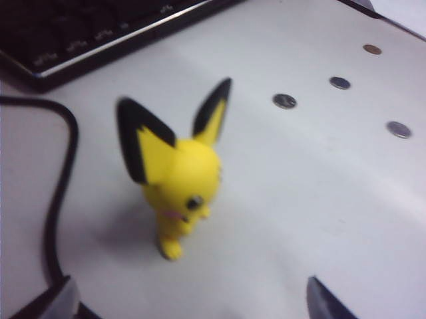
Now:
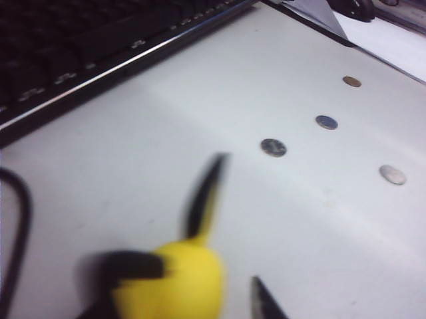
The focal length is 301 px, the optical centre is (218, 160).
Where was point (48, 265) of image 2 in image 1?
[91, 171]
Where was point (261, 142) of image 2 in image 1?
[274, 96]
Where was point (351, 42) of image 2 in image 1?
[378, 13]
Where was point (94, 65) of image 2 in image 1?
[127, 25]
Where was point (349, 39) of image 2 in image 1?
[375, 11]
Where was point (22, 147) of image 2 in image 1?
[70, 89]
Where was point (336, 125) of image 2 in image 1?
[349, 86]
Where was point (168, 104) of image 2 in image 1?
[191, 62]
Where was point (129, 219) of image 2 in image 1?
hidden
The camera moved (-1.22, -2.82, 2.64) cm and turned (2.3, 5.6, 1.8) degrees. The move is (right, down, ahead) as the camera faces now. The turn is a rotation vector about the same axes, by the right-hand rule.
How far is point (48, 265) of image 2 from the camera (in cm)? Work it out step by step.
In image 1: (91, 171)
Lens distortion: small
With the camera's turn undone = (91, 171) rotated by (-2.3, -5.6, -1.8) degrees = (55, 189)
Parallax in y = 189 - 265 = -76 px
Pixels from centre = 189 - 160 = 29 px
Depth = (focal length * move down - pixels from centre * move ahead) / parallax = (301 * (-2.82) - 29 * 2.64) / (-76) = (-848.82 - 76.56) / (-76) = -925.38 / (-76) = 12.2 cm
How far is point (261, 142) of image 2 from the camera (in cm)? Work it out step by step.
In image 1: (274, 96)
Lens distortion: small
With the camera's turn undone = (274, 96) rotated by (-2.3, -5.6, -1.8) degrees = (242, 108)
Parallax in y = 108 - 142 = -34 px
Pixels from centre = 108 - 160 = -52 px
Depth = (focal length * move down - pixels from centre * move ahead) / parallax = (301 * (-2.82) - (-52) * 2.64) / (-34) = (-848.82 - (-137.28)) / (-34) = -711.54 / (-34) = 20.9 cm
